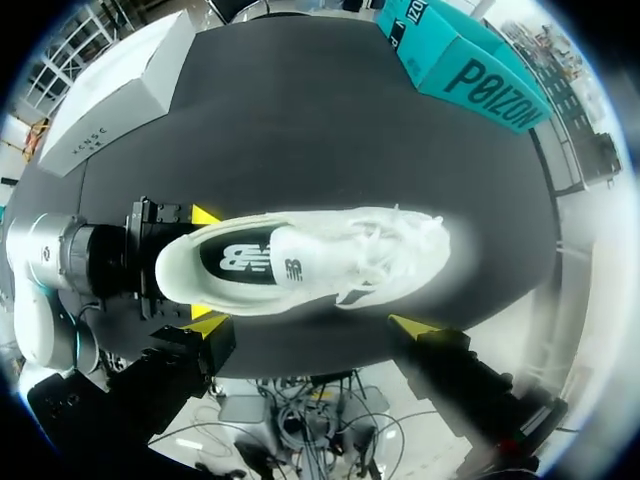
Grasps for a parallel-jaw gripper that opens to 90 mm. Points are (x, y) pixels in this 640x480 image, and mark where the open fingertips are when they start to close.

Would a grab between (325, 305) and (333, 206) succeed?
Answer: Yes

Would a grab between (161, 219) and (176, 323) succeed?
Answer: No

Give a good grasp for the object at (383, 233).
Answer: [[333, 305], [335, 206]]

